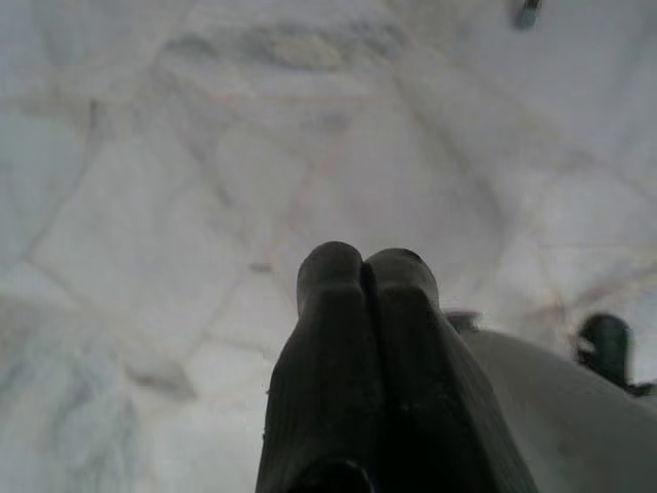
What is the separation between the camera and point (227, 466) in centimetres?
65.7

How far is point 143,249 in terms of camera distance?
2.159 ft

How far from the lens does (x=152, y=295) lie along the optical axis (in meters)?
0.657

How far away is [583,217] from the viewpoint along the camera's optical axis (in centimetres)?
62.0

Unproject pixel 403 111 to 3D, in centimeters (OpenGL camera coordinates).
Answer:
(11.2, 20.3, -63.1)

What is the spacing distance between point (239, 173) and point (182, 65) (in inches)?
7.65

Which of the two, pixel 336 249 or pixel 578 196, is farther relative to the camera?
pixel 578 196

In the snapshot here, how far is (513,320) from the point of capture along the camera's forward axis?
0.625 metres

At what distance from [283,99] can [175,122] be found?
0.574 ft

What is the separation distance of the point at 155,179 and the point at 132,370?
0.995ft

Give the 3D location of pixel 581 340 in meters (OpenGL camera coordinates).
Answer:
(0.316, -0.119, -0.522)

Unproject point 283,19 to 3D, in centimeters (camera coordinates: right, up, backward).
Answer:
(-7.1, 34.9, -64.3)

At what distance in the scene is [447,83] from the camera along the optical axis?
62.8 cm

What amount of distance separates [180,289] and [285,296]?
0.167m

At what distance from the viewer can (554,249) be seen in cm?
62.2

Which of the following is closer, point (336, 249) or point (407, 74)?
point (336, 249)

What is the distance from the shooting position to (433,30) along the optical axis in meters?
0.629

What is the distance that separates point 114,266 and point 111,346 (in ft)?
0.417

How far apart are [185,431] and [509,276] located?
1.823ft

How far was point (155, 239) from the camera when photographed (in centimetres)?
65.7

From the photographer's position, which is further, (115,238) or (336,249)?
(115,238)
